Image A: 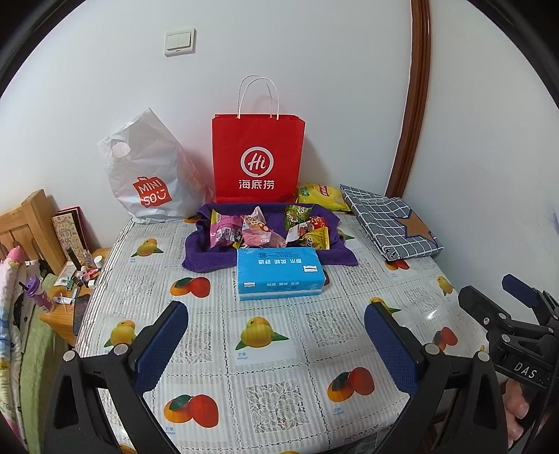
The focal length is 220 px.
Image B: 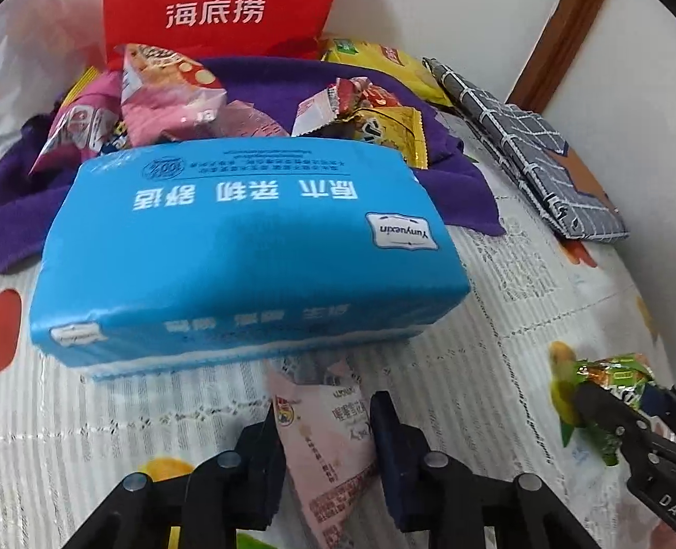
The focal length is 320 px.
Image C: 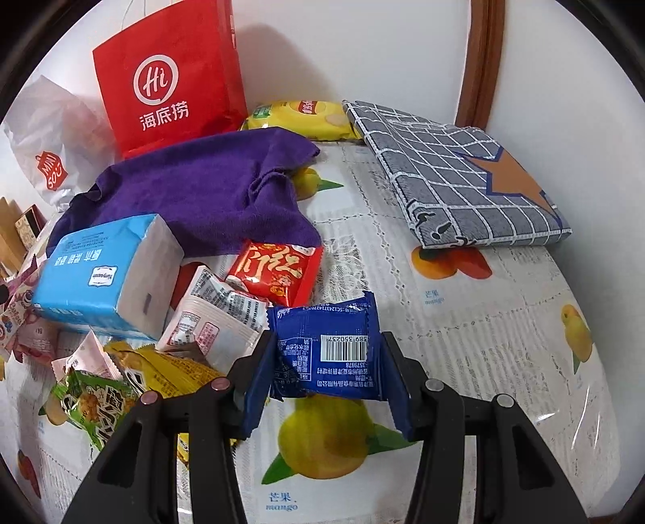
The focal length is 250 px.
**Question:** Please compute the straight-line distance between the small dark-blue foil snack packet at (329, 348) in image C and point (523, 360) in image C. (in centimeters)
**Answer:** approx. 15.8 cm

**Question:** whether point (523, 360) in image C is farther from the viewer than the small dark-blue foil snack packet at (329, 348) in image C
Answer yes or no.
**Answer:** yes

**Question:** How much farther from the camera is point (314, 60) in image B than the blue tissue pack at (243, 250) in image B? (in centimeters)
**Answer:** approx. 18.9 cm

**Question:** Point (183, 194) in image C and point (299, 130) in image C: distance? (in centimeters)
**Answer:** approx. 18.8 cm

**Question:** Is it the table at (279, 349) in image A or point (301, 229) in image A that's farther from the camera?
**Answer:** point (301, 229) in image A

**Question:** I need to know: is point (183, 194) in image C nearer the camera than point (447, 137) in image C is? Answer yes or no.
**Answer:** yes

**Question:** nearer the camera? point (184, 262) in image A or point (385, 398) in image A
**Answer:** point (385, 398) in image A

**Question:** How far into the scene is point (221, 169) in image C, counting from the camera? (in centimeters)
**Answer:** approx. 28.3 cm

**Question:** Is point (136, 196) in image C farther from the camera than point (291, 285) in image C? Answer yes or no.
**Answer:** yes

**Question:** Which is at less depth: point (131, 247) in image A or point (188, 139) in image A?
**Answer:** point (131, 247) in image A

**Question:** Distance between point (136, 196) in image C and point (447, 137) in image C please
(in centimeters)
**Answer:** approx. 50.5 cm

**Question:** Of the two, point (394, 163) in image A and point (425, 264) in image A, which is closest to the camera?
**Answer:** point (425, 264) in image A

